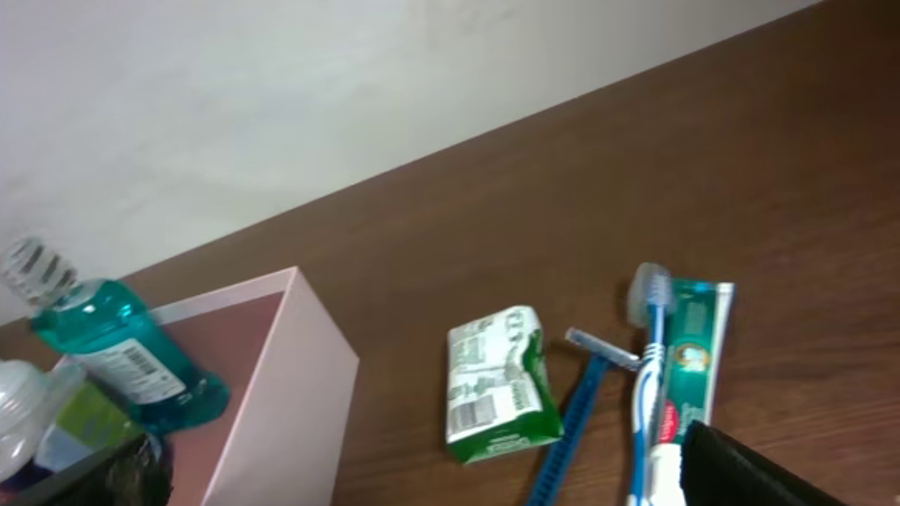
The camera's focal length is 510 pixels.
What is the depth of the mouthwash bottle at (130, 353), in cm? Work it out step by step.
Real size ≈ 17.2 cm
Edges: (10, 249), (208, 420)
Apparent size = √((208 - 10)² + (420 - 249)²) = 262 px
Depth = focal length × real size / apparent size = 510 × 17.2 / 262 = 33.5 cm
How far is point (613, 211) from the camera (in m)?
0.39
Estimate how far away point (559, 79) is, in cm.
56.6
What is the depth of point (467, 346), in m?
0.30
